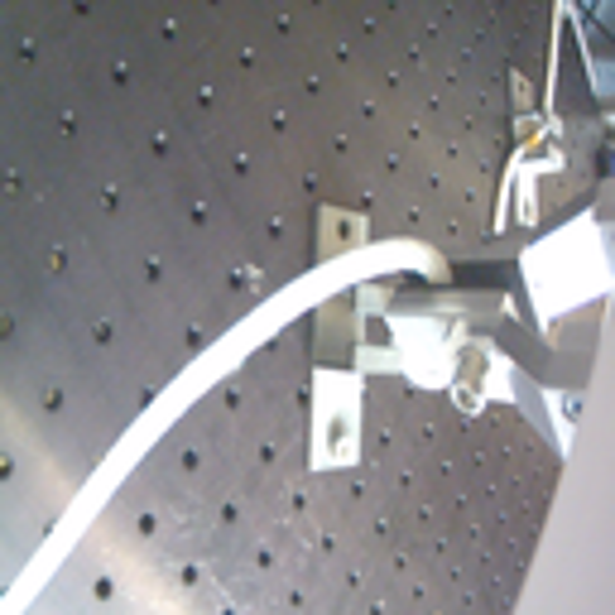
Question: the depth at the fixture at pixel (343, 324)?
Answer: The depth is 8.7 in.

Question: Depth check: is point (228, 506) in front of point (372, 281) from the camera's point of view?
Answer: yes

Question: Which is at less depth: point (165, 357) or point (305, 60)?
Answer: Point (165, 357) is nearer.

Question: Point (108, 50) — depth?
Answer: About 6.5 in.

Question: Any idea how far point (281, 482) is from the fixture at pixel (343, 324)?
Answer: It comes to 2.3 in.

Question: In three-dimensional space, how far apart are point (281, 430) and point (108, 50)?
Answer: They're about 5.2 in apart.

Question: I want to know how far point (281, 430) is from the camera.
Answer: It's about 8.2 in away.

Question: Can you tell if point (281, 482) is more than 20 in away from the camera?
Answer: no

